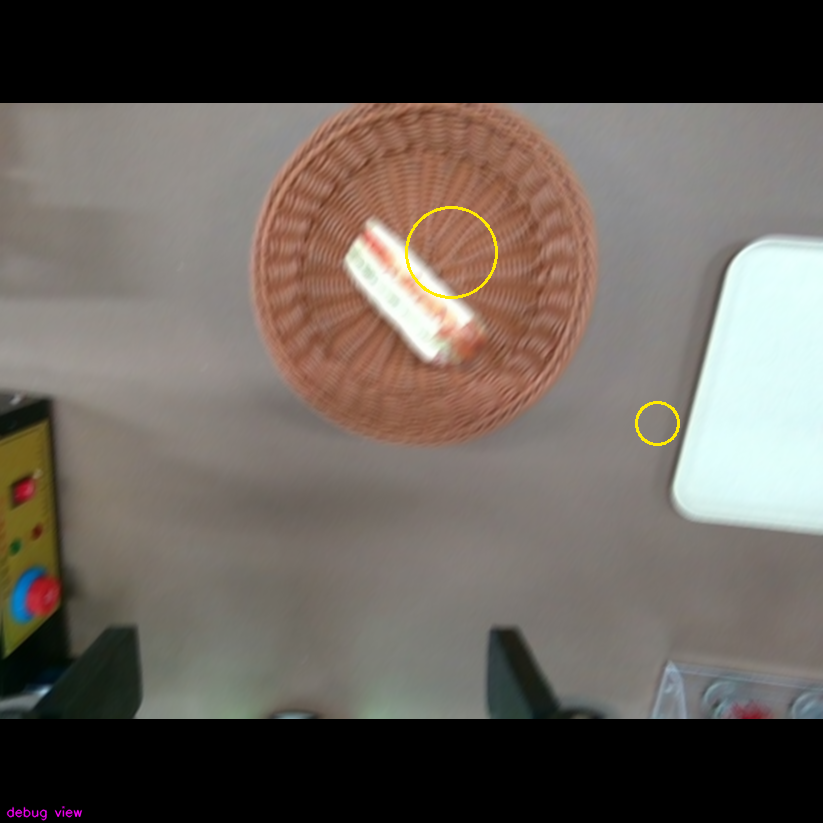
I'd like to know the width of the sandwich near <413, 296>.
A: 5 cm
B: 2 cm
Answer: A
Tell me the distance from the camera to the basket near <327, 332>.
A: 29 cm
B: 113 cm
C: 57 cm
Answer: C
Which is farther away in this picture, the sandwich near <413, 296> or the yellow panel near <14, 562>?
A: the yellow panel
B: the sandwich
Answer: A
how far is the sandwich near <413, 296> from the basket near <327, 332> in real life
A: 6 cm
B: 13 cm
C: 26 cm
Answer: B
